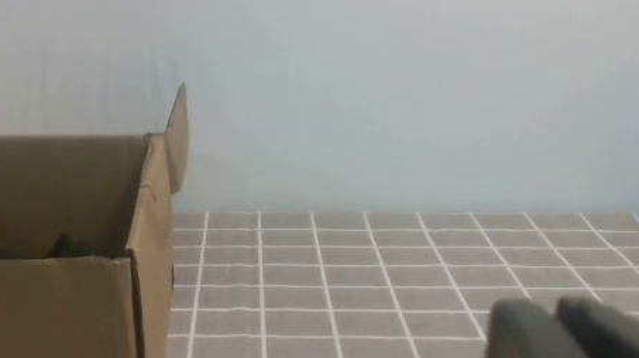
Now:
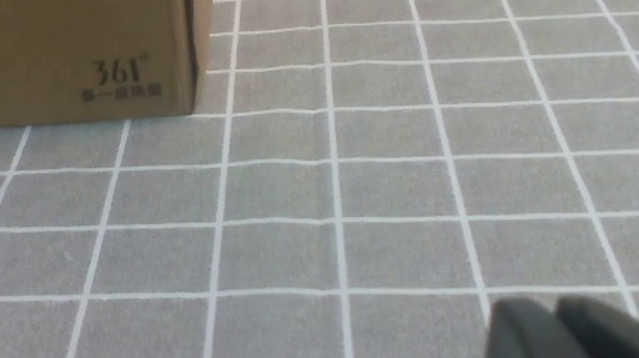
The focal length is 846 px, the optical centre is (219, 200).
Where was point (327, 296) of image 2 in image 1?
out of view
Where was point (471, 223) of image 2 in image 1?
out of view
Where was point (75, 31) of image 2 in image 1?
out of view
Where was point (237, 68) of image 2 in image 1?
out of view
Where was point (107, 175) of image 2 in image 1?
out of view
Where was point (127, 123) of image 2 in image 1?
out of view
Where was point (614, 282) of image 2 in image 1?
out of view
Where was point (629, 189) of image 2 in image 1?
out of view
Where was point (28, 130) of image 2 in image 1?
out of view
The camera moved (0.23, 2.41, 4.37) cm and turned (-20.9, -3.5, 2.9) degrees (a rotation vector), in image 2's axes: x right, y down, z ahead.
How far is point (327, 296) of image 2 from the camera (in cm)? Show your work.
Same point in image 1: out of view, so can't triangulate
Depth ~ 30.9 cm
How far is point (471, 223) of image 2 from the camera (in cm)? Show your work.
Same point in image 1: out of view, so can't triangulate
Depth ~ 33.4 cm
